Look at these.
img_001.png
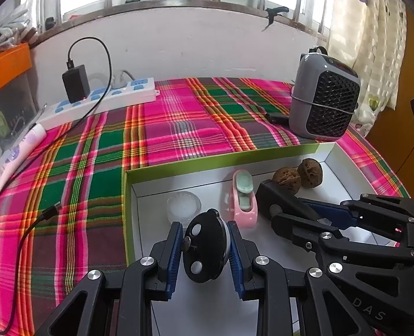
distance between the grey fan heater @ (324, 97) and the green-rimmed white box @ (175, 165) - 0.208 metres
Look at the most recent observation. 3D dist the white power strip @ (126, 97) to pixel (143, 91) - 0.032 metres
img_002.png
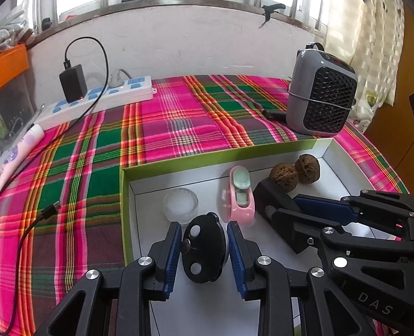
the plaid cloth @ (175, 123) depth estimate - 0.236 metres
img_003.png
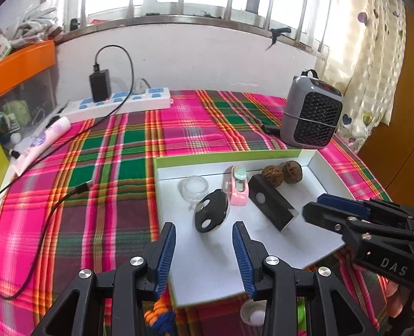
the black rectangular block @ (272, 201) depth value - 0.173 metres
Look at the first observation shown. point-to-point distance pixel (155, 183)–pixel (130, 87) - 0.237 metres
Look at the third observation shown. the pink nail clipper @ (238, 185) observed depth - 0.192 metres
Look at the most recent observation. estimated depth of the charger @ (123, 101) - 0.314 metres
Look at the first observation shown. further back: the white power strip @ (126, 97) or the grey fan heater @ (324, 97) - the white power strip
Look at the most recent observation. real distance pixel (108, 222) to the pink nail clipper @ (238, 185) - 0.146 metres
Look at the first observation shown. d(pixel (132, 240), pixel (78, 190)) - 0.104 metres
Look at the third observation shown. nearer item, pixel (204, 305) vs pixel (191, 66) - pixel (204, 305)
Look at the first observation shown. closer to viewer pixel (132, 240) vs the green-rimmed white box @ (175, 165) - pixel (132, 240)
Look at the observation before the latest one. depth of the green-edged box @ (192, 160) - 0.145 metres
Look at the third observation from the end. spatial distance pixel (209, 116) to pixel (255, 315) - 0.251 metres
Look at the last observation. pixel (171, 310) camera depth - 0.103 metres
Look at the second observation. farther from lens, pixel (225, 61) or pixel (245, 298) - pixel (225, 61)
